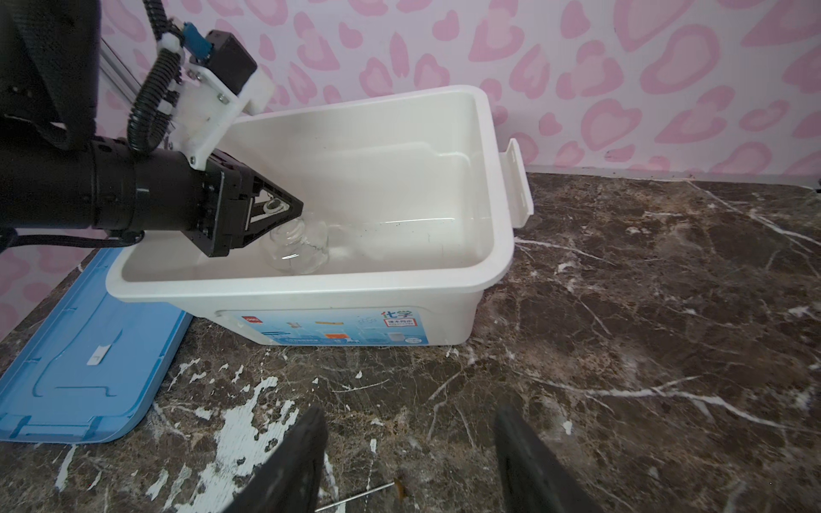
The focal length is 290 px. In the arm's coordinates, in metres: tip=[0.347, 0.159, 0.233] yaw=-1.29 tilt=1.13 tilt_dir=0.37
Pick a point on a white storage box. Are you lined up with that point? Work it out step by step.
White storage box: at (397, 168)
Where the gripper would land if lowered vertically: (447, 466)
Gap right in the image ≈ -0.030 m
Gap up in the image ≈ 0.295 m
Image right, in the arm's axes = (cos(yaw), sin(yaw)) = (cos(-1.29), sin(-1.29)) = (0.277, -0.961)
Image up, in the arm's axes = (-sin(yaw), cos(yaw)) = (0.961, 0.277)
Move = gap right × image right + gap up × image up = -0.030 × (0.277, -0.961) + 0.295 × (0.961, 0.277) = (0.275, 0.111) m
Target = tip + move = (0.347, 0.159) + (0.275, 0.111) = (0.622, 0.270) m
Length of the move = √(0.275² + 0.111²) = 0.297 m
Lined up (within 0.02 m)? 0.297 ≥ 0.02, so no
